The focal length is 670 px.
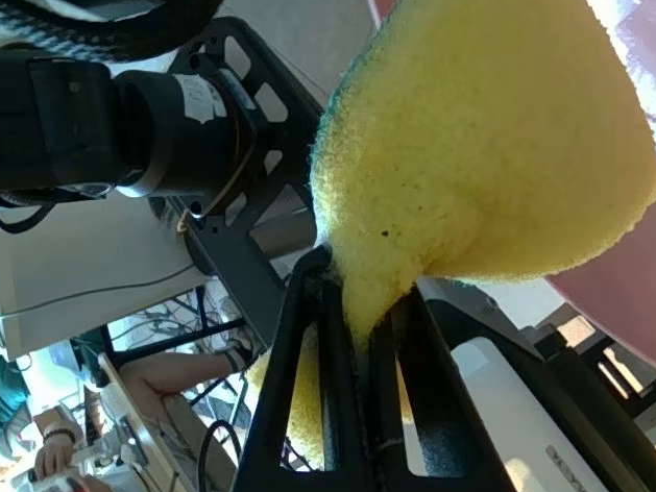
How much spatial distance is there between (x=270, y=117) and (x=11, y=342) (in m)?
1.319

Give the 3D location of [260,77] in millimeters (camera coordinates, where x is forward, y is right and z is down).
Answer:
(494, -50, -120)

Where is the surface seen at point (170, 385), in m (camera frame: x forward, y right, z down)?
(2.072, -0.500, 0.439)

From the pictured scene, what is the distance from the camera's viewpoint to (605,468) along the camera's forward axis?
39.5 cm

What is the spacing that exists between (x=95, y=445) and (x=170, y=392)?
0.967 ft

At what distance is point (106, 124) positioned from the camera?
40.4cm

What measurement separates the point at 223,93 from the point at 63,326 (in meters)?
1.328

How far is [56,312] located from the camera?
159.7cm

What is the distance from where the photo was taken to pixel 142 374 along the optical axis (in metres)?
2.020

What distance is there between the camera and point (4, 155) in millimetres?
360

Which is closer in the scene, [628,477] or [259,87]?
[628,477]

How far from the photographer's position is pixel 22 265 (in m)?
1.480

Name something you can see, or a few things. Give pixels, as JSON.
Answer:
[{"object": "yellow sponge", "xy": [482, 129]}]

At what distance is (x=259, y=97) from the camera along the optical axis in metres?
0.493

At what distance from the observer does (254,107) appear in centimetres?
49.0

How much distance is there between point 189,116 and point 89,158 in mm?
81
